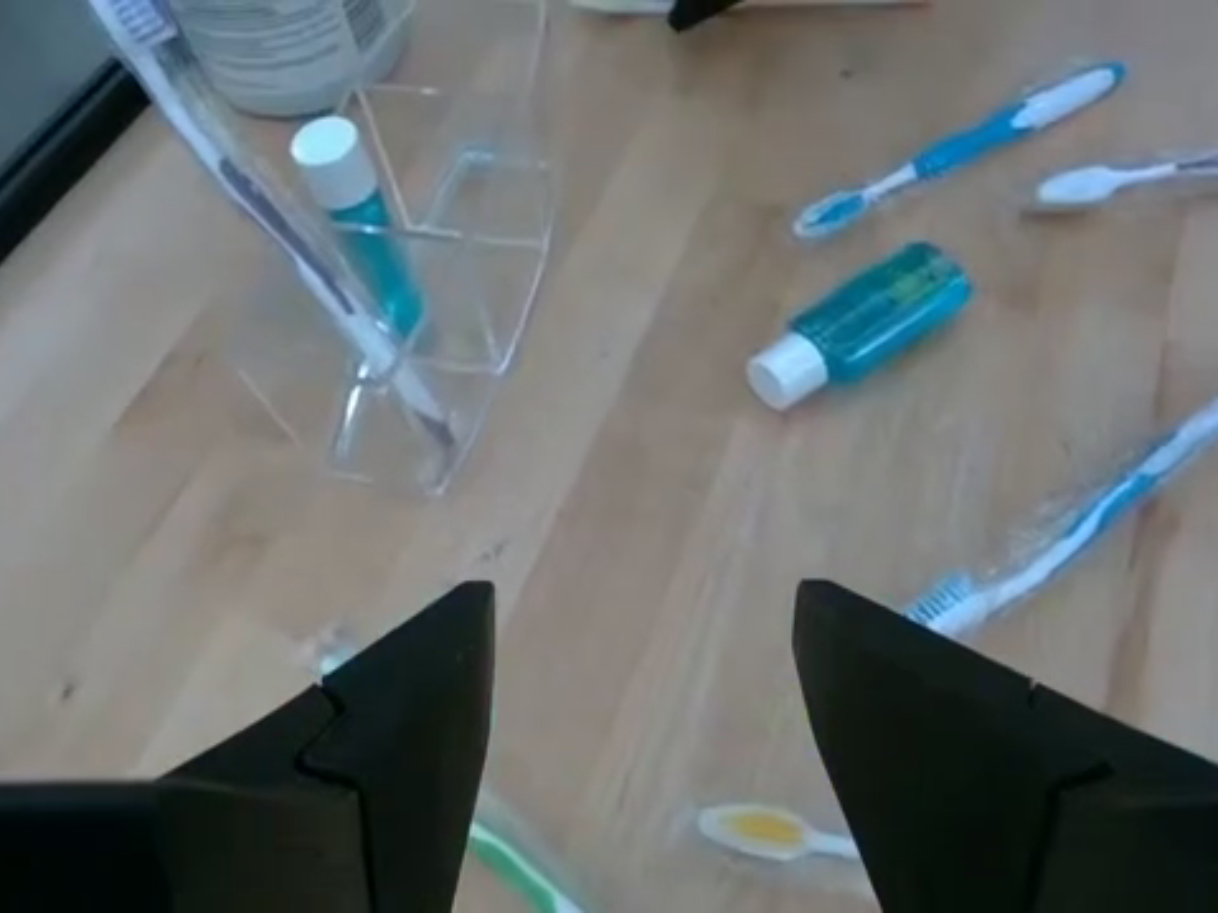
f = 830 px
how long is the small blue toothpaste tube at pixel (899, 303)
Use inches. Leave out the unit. 3.7
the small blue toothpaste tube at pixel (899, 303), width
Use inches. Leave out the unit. 1.3
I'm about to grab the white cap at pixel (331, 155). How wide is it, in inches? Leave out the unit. 0.8
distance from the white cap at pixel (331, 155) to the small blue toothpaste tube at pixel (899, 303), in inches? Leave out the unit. 8.2
